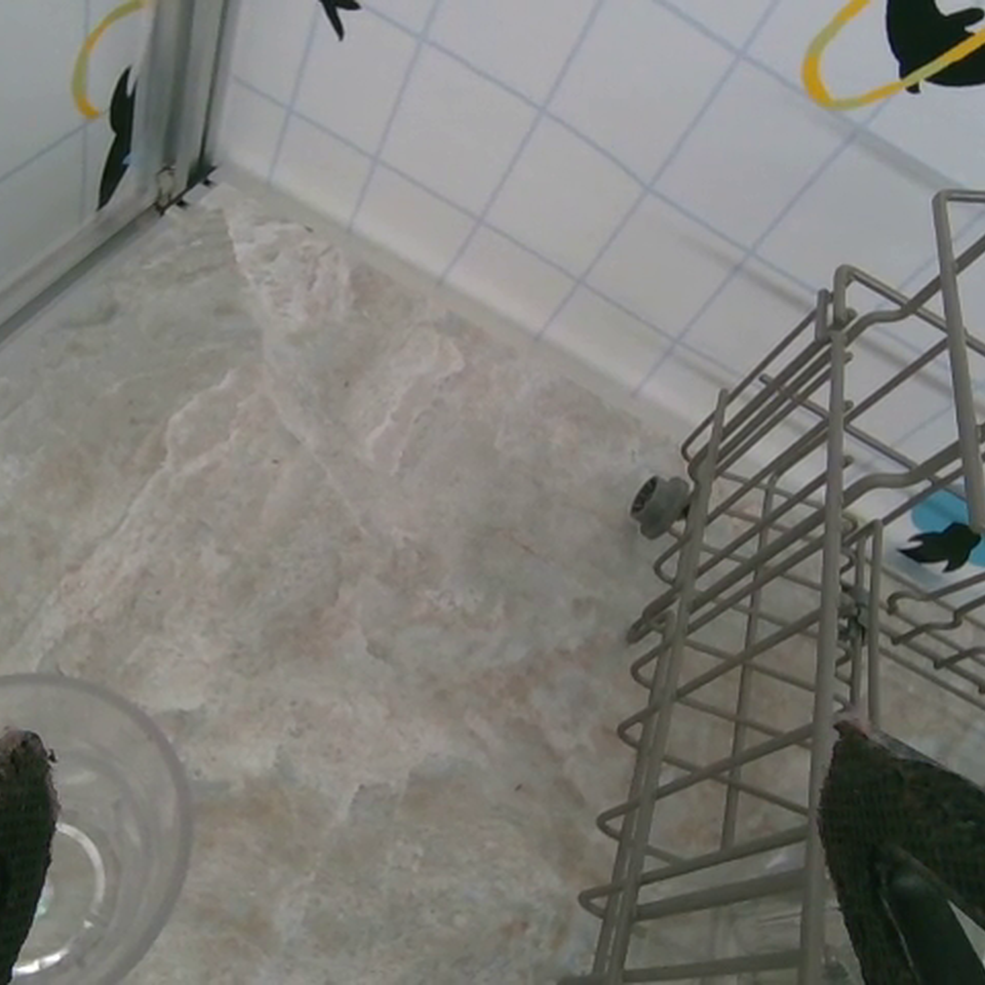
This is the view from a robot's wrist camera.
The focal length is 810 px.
How far left or right should I steer the arm to line up with the dish rack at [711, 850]? Report lengths in millimeters. Roughly is fine. Return JSON. Use signs: + is right.
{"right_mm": 123}
I need the approach-axis distance from the fingertips to the dish rack. Report lengths in millimeters. Roughly is fine. Return JSON.
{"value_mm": 173}
